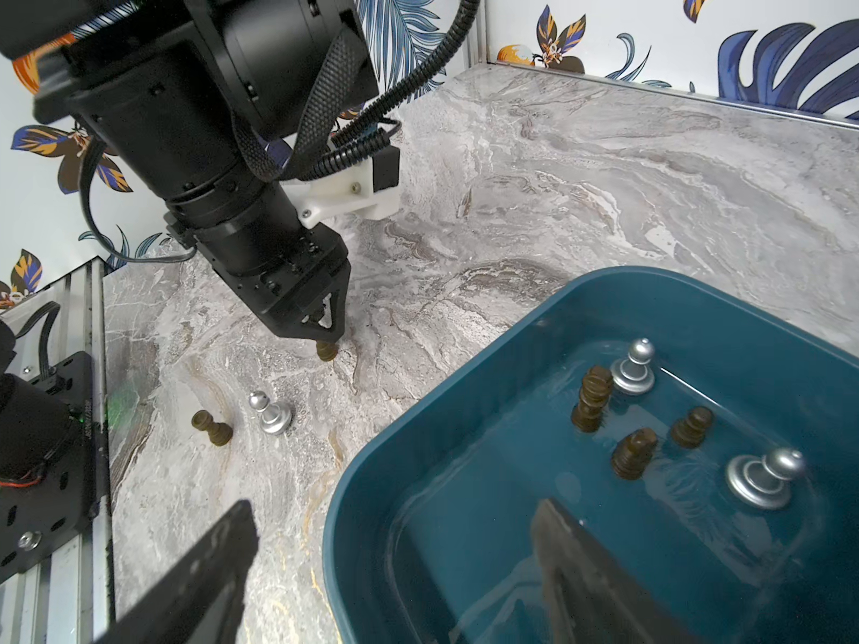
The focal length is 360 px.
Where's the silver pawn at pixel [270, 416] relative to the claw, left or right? left
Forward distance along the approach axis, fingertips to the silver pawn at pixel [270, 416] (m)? approximately 0.151 m
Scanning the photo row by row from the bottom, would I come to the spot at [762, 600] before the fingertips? yes
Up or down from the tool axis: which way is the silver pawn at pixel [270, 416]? down
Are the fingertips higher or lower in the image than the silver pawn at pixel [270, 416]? lower
